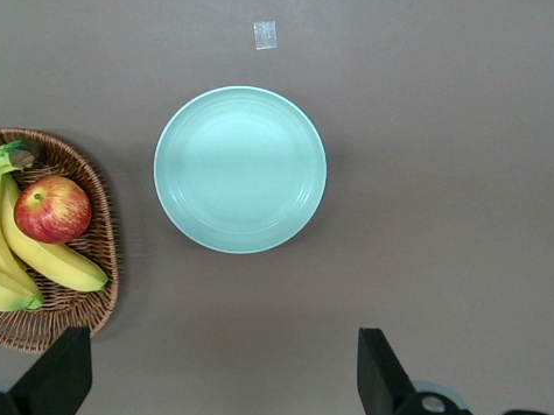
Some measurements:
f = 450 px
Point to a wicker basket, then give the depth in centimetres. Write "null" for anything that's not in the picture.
(100, 303), 55.4 centimeters
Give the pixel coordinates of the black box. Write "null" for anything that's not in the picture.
null
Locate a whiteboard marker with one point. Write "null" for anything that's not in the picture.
null
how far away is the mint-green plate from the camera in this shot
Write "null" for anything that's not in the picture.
53.9 centimeters from the camera.
